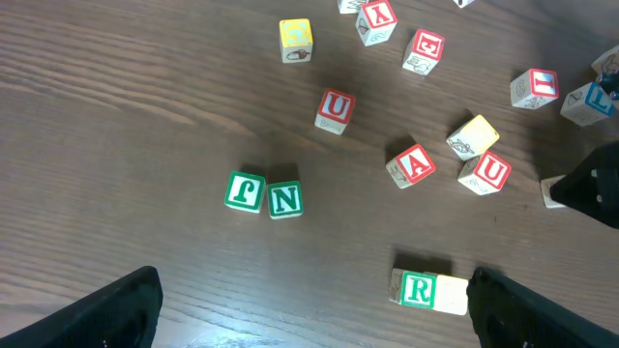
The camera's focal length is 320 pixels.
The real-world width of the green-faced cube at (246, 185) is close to 3 cm.
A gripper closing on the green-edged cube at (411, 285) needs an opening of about 4 cm.
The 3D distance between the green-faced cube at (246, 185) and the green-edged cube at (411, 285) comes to 17 cm.
